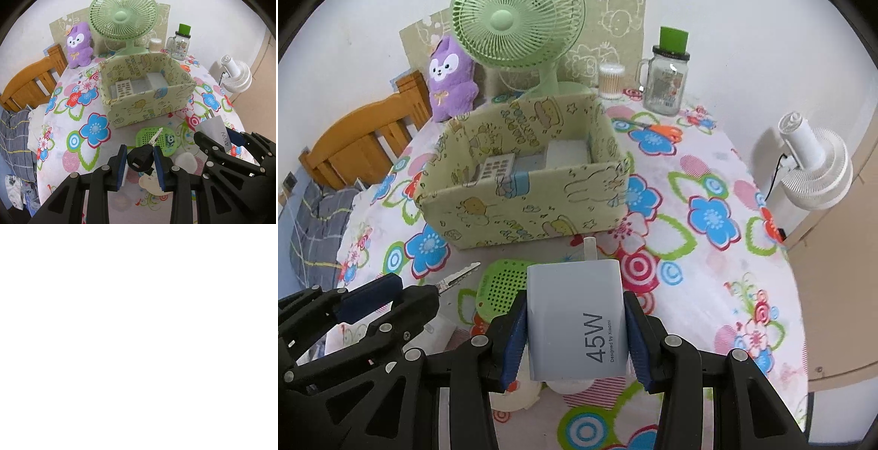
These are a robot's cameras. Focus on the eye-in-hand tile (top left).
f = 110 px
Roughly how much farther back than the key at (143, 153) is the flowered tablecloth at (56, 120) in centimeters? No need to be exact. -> 14 cm.
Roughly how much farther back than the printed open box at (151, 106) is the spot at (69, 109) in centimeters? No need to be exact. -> 7 cm.
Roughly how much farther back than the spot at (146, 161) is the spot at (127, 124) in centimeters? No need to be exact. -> 13 cm.
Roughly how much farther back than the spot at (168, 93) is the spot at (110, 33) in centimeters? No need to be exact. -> 6 cm.
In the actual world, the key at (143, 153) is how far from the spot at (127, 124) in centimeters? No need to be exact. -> 13 cm.
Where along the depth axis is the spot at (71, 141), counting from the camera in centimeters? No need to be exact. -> 23 cm.
